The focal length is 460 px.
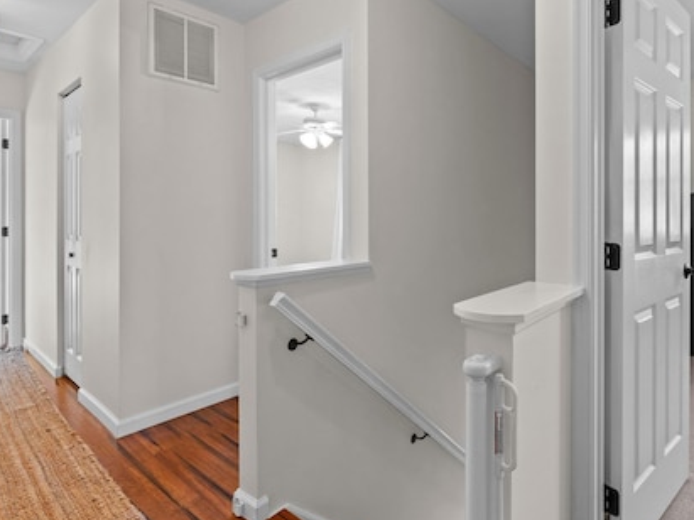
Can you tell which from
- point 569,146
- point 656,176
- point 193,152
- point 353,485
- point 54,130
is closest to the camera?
point 569,146

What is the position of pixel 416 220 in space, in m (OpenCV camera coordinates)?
(0.44, -0.25, 2.79)

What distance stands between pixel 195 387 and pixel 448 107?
8.10 feet

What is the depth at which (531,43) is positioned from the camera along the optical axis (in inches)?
133

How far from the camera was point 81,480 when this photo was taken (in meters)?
2.32

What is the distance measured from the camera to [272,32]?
2.99 metres

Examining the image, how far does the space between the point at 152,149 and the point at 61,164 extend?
4.15 ft

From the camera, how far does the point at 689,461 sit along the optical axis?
2.08 metres

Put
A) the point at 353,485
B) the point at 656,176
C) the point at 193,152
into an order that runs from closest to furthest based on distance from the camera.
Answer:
the point at 656,176
the point at 353,485
the point at 193,152

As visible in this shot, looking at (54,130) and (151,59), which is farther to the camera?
(54,130)

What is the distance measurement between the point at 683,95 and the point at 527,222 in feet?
7.15

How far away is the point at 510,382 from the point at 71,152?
356 centimetres

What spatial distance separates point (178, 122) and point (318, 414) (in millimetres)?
1956

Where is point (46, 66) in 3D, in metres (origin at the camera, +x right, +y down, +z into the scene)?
(-2.37, -1.56, 3.84)

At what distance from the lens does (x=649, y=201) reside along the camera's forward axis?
1.52 metres

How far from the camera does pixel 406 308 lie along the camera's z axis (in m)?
2.77

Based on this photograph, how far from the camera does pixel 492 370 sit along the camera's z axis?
1.02 m

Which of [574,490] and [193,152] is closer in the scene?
[574,490]

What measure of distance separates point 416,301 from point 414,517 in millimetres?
1250

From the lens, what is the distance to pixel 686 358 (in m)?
1.91

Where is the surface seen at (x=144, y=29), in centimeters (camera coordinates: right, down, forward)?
(-118, -137, 276)

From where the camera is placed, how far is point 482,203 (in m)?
3.35
